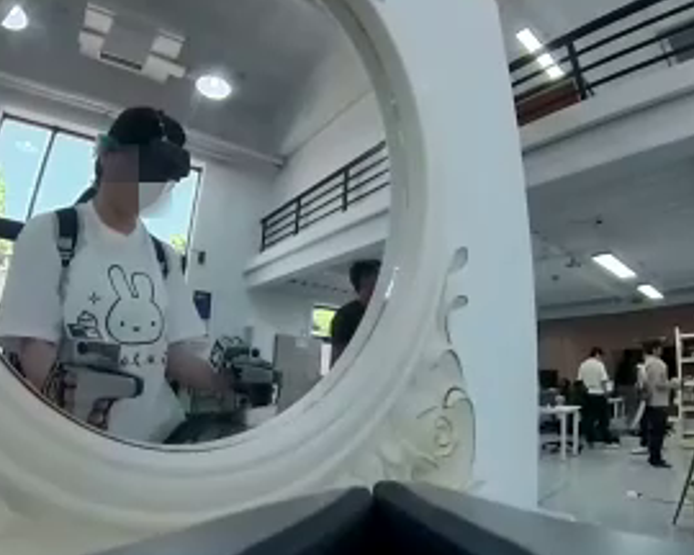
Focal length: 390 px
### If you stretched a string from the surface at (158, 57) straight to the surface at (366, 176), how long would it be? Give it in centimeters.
26.2 cm

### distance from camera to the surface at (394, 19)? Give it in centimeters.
It's roughly 46.4 cm from the lens.

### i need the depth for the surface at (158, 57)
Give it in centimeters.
34.3 cm, roughly.

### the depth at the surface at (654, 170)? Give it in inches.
I'd say 92.9 in.

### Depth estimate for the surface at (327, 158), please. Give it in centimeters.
44.1 cm.

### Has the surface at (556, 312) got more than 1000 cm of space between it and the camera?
no

